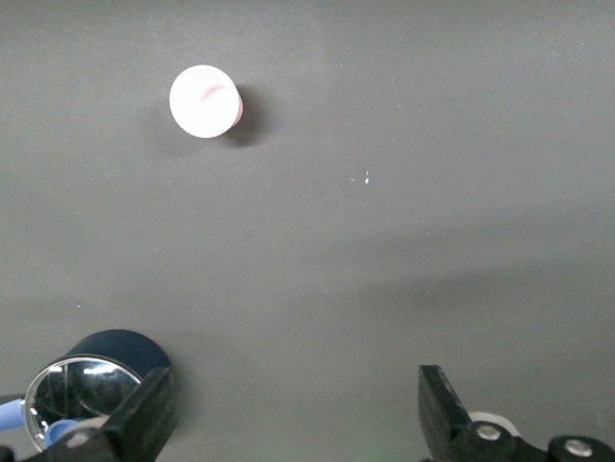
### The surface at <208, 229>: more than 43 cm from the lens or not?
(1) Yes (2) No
(1) Yes

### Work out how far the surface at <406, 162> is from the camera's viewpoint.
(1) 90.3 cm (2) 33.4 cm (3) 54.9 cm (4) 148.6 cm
(3) 54.9 cm

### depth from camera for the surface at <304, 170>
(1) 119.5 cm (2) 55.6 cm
(2) 55.6 cm

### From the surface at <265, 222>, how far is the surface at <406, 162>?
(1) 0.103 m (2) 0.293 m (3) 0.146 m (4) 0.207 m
(4) 0.207 m

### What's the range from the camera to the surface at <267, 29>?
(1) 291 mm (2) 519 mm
(2) 519 mm

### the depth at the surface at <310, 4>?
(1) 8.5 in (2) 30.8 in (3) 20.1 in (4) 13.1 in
(3) 20.1 in

